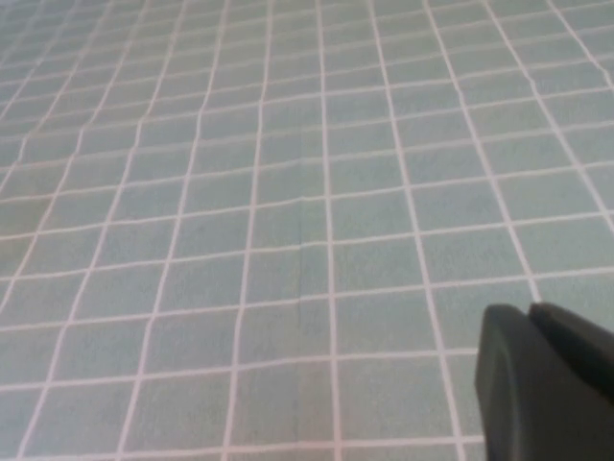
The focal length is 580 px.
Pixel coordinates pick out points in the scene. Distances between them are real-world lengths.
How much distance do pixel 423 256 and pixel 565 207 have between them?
84mm

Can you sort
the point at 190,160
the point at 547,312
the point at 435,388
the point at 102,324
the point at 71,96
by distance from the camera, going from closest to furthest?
the point at 547,312, the point at 435,388, the point at 102,324, the point at 190,160, the point at 71,96

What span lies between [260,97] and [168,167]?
0.338ft

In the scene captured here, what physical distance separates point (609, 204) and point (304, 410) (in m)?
0.201

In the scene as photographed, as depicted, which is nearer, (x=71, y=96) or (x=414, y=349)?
(x=414, y=349)

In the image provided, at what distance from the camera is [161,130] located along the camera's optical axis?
0.461m

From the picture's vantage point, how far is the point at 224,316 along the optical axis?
1.018ft

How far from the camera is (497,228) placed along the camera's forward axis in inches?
12.70

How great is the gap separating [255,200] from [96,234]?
10.6cm

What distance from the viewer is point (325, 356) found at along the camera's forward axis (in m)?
0.280

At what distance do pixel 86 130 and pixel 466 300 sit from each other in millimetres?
344

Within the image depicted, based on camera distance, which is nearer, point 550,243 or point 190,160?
point 550,243

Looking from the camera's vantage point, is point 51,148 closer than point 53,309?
No

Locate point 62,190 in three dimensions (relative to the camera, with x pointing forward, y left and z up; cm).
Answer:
(42.3, 17.5, 3.8)

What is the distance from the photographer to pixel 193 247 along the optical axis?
354 mm

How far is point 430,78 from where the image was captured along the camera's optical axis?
449 mm

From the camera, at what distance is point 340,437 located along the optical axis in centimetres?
25.0

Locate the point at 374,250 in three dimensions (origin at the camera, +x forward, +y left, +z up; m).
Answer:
(0.327, -0.039, -0.004)

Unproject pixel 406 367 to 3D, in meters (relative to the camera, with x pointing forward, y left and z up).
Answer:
(0.269, -0.047, -0.057)

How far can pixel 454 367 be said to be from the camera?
264 mm

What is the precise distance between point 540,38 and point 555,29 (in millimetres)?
20

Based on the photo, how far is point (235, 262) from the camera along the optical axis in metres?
0.338

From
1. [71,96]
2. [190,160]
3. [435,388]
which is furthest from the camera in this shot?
[71,96]
